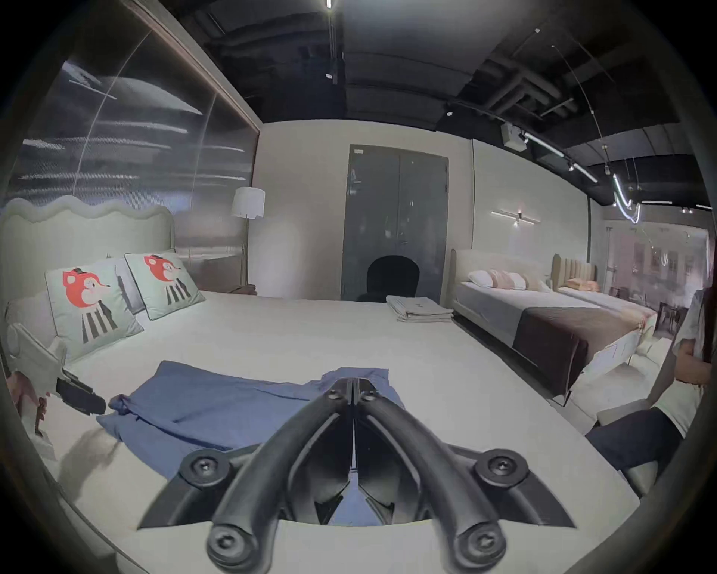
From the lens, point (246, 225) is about 261cm away.
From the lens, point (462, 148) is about 254cm away.
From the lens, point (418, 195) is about 269cm away.
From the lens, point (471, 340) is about 78cm away.
